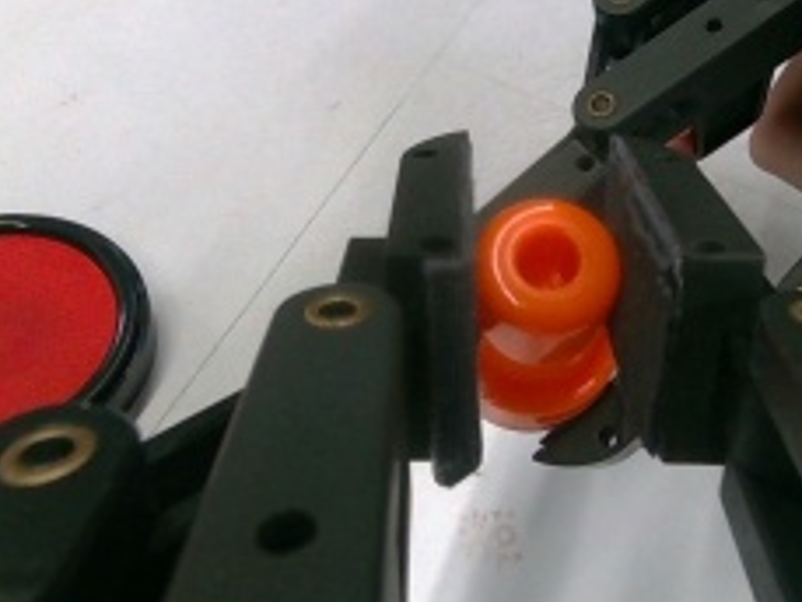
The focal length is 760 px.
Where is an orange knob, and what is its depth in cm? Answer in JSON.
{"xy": [544, 246], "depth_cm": 10.2}
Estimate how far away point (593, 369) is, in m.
0.106
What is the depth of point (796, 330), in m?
0.074
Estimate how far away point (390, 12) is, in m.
0.284
